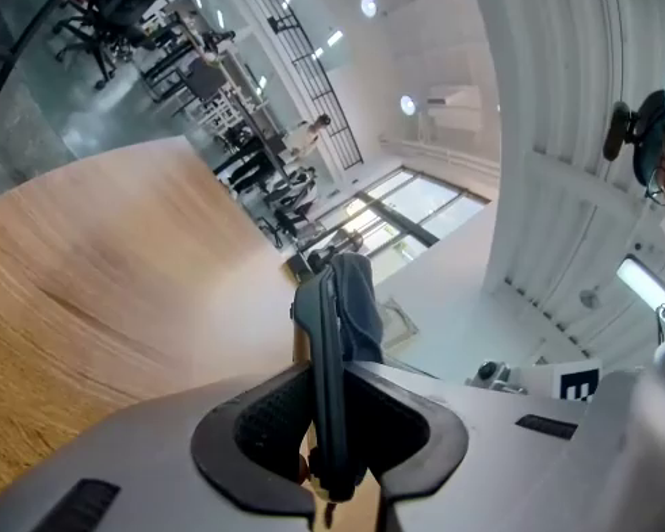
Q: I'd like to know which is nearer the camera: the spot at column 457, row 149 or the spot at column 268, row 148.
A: spot at column 268, row 148
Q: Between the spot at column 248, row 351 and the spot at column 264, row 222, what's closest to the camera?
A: spot at column 248, row 351
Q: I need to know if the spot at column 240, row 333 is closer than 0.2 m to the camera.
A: no
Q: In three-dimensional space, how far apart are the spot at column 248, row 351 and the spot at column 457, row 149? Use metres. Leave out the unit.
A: 6.09
